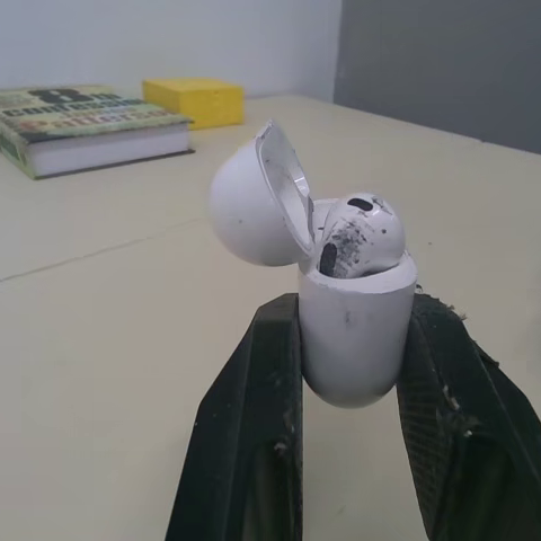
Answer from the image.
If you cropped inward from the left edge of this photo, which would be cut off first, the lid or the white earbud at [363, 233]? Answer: the lid
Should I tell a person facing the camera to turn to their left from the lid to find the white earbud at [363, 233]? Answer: yes
